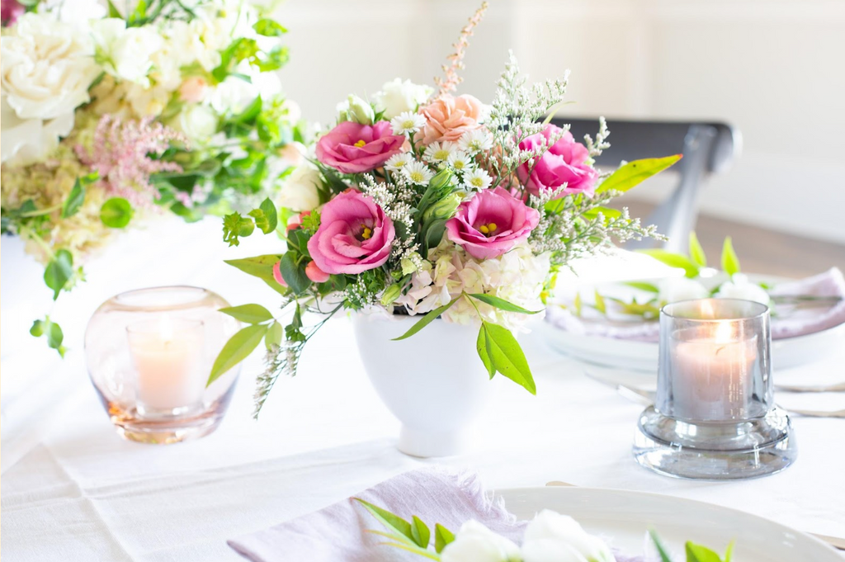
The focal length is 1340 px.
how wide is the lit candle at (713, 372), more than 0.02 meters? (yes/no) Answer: yes
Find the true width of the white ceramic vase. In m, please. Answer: 0.116
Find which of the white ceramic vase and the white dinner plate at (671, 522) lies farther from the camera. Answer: white ceramic vase
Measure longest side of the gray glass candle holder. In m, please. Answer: 0.127
